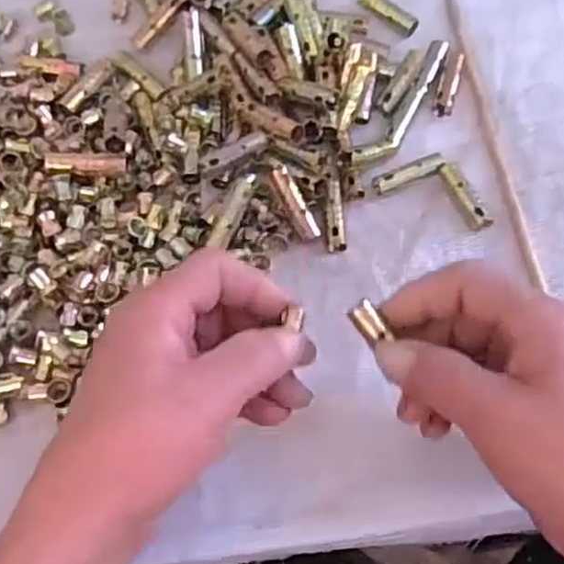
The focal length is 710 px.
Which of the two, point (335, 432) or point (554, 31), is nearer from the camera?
point (335, 432)

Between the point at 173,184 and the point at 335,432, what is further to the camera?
the point at 173,184

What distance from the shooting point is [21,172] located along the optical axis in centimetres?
37.5

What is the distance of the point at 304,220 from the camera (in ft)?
1.221

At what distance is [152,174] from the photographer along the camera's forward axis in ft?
1.282

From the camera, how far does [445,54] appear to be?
1.401ft

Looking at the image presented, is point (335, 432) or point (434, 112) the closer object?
point (335, 432)

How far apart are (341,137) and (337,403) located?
0.508 ft

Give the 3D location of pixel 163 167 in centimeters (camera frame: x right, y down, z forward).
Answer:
(-6.5, -6.2, 39.2)

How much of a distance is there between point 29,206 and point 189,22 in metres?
0.142

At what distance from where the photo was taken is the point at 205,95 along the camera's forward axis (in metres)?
0.406

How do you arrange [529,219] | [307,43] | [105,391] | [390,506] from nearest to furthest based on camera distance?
[105,391] < [390,506] < [529,219] < [307,43]

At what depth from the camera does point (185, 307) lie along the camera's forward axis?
10.83 inches

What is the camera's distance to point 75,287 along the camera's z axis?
35.2 centimetres

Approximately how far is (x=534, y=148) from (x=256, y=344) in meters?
0.220

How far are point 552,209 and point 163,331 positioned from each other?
0.746 ft

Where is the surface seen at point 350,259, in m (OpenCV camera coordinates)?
(0.036, -0.012, 0.377)

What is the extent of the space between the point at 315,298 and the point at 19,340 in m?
0.148

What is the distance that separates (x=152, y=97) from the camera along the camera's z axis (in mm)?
416

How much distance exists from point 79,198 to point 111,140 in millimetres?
35

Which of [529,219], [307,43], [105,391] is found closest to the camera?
[105,391]

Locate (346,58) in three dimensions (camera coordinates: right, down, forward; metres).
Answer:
(0.036, -0.124, 0.400)

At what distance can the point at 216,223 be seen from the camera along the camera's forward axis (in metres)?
0.369
